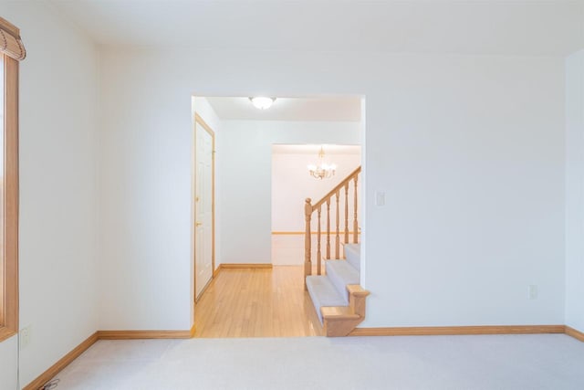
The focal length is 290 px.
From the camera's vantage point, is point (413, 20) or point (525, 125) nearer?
point (413, 20)

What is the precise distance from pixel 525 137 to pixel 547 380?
74.5 inches

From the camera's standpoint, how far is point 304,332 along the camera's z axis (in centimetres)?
256

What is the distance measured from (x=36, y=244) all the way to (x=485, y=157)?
3446 millimetres

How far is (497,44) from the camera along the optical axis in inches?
92.7

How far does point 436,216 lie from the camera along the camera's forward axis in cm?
254

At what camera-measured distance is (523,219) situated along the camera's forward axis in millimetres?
2570

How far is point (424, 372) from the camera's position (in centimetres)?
200

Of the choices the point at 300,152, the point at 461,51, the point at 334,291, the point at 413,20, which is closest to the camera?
the point at 413,20

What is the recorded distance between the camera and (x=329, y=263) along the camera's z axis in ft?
11.4

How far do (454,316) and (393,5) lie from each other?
2.50 m

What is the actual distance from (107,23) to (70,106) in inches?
25.7

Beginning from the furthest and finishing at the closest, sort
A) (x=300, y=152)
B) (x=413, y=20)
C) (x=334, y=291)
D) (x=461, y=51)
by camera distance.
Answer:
(x=300, y=152)
(x=334, y=291)
(x=461, y=51)
(x=413, y=20)

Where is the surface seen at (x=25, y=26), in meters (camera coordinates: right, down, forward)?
(-1.59, -1.00, 1.72)

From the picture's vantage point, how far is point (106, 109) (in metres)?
2.40

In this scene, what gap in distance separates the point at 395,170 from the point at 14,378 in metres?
2.91

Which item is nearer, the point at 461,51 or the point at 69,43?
the point at 69,43

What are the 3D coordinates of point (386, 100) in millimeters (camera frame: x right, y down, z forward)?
(822, -818, 2520)

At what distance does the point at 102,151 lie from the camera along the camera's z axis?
94.6 inches

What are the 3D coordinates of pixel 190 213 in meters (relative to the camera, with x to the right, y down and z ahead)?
(-0.85, 0.15, 2.43)

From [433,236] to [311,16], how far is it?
79.0 inches

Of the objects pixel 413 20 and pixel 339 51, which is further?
pixel 339 51

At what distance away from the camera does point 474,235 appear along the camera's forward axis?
2.55 meters
